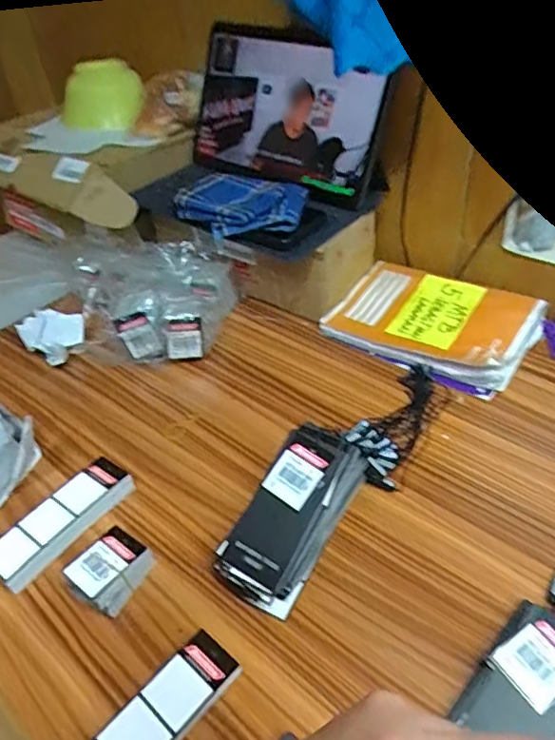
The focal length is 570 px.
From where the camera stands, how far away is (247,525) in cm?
41.5

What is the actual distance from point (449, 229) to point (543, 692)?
0.475 metres

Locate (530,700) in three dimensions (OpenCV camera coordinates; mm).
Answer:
(148, 193, 332)

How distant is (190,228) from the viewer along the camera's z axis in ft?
2.194

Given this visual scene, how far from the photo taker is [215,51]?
28.37 inches

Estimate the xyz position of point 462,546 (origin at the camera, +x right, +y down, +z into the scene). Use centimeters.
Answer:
(14.5, 13.8, 44.6)

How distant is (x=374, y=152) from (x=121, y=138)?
37.9 centimetres

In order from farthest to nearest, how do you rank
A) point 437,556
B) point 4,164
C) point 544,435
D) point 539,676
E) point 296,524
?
point 4,164 > point 544,435 > point 437,556 > point 296,524 > point 539,676

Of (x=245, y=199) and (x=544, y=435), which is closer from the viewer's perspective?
(x=544, y=435)

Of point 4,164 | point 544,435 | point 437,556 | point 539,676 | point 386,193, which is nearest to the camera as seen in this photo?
point 539,676

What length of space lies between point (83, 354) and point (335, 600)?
1.295 feet

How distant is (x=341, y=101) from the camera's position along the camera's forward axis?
614mm

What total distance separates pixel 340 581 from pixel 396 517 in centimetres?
7.2

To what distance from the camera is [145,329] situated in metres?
0.603

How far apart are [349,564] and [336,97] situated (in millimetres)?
479

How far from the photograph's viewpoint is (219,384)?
60.6 cm

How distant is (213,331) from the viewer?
0.619 meters

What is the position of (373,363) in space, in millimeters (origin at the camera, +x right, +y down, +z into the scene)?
(101, -7, 600)

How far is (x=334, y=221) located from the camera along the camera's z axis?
24.98 inches

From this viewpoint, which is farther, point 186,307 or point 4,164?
point 4,164

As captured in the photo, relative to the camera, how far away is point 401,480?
48.4cm

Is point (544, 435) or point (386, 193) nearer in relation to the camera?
point (544, 435)

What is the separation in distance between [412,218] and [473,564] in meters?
0.402
